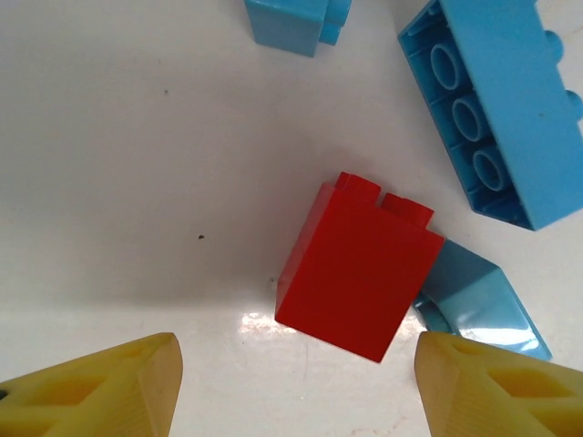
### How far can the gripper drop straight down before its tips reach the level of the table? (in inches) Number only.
1.3

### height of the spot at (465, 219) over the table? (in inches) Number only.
0.0

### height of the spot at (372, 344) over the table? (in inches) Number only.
1.2

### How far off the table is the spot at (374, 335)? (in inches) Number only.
1.2

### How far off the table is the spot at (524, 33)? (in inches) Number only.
1.2

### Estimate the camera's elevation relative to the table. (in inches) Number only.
4.7

